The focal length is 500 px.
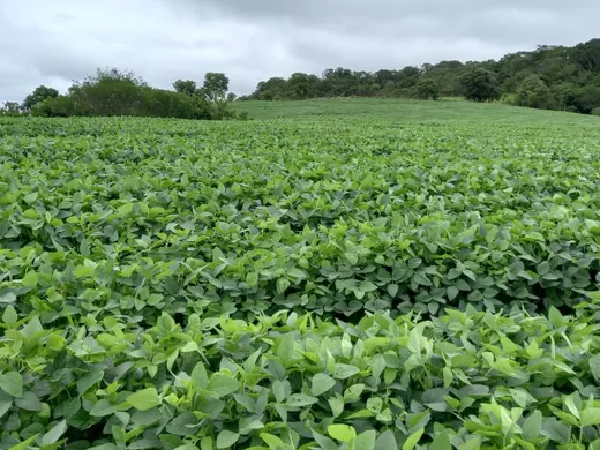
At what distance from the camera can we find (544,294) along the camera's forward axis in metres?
3.68

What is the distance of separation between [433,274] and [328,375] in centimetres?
171

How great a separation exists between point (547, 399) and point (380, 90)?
78.5 meters

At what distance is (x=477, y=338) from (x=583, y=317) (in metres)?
1.01

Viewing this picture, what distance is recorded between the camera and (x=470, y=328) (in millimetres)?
2390

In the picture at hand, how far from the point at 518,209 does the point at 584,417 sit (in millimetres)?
3619

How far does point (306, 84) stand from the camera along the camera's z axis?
239 feet

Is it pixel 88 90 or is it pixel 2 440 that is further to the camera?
pixel 88 90

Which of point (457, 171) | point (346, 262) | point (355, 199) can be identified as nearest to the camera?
point (346, 262)

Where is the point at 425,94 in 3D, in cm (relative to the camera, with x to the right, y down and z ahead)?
(1680, -1765, 6580)

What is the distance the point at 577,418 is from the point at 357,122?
25378 mm

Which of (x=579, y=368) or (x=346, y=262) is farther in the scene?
(x=346, y=262)

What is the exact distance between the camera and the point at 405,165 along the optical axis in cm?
717

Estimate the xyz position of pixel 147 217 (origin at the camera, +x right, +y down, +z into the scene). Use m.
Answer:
(-1.31, -0.07, 4.31)

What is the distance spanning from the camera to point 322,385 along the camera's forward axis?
174cm

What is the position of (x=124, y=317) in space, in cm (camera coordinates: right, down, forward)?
(-92, 48, 267)

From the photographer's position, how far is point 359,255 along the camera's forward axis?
3281 mm

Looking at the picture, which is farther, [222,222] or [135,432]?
[222,222]

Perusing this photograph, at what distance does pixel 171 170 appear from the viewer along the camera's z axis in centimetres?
627

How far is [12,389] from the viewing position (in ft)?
5.96

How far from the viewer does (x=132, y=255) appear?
11.4 ft

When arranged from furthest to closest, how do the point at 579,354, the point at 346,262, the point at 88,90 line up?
the point at 88,90 → the point at 346,262 → the point at 579,354

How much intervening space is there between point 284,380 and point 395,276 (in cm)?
169
